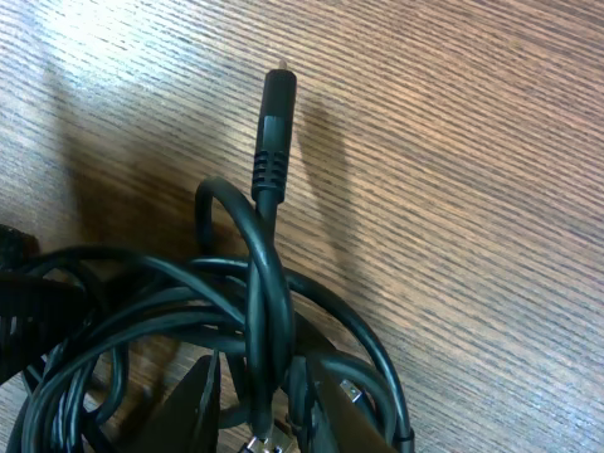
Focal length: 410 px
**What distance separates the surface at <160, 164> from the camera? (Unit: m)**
0.144m

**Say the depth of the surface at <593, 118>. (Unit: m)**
0.140m

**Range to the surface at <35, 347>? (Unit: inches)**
4.3in

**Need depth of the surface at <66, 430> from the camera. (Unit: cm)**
12.8cm

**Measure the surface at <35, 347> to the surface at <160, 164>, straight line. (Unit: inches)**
2.8in

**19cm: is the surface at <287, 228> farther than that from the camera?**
no

